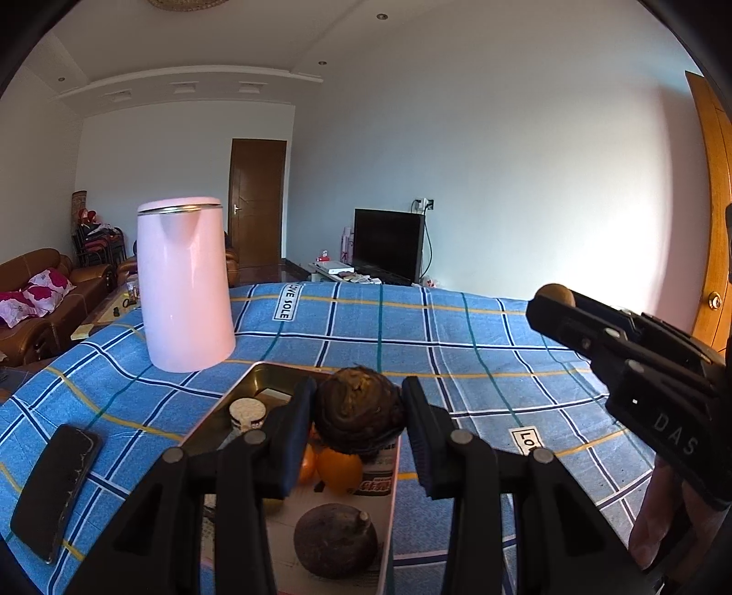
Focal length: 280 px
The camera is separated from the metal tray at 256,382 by 10.7 in.
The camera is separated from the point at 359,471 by 7.1 in.
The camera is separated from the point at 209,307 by 12.5 in.
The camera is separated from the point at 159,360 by 11.7 in.
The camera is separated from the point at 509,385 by 12.9 in.
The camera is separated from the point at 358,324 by 17.4 in.
